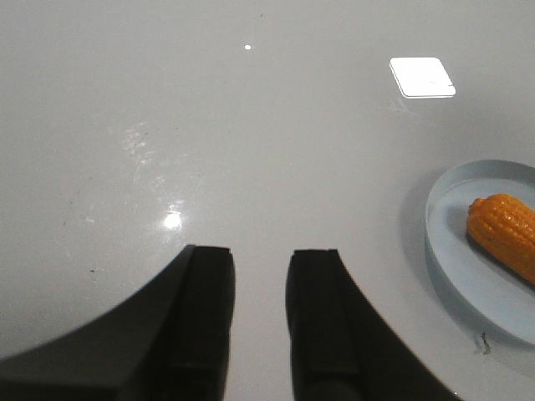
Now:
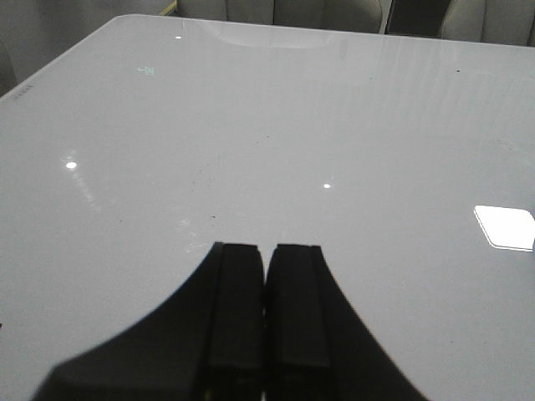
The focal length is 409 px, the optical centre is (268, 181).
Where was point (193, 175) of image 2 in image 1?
[65, 210]
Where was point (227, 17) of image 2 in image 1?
out of view
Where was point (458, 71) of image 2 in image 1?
out of view
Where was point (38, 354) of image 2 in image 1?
out of view
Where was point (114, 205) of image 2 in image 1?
out of view
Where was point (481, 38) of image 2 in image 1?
out of view
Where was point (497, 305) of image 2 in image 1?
hidden
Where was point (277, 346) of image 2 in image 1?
on the gripper
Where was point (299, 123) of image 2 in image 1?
[183, 103]
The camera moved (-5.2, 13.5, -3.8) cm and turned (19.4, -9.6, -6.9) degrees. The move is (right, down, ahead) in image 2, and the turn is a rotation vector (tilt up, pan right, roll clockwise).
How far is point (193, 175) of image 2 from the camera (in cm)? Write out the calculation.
Match in image 1: (65, 210)
Lens distortion: small
Without the rotation = (65, 210) rotated by (-19.4, 9.6, 6.9) degrees = (123, 329)
Shift in y = 329 - 175 = 154 px
Pixels from centre = 329 - 181 = 148 px
Depth = (focal length · move down - pixels from centre · move ahead) / shift = (409 · 13.5 - 148 · (-3.8)) / 154 = (5521.5 - (-562.4)) / 154 = 6083.9 / 154 = 39.5 cm
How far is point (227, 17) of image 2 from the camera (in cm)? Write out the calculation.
Match in image 1: out of view, so can't triangulate
Depth ≈ 105.5 cm
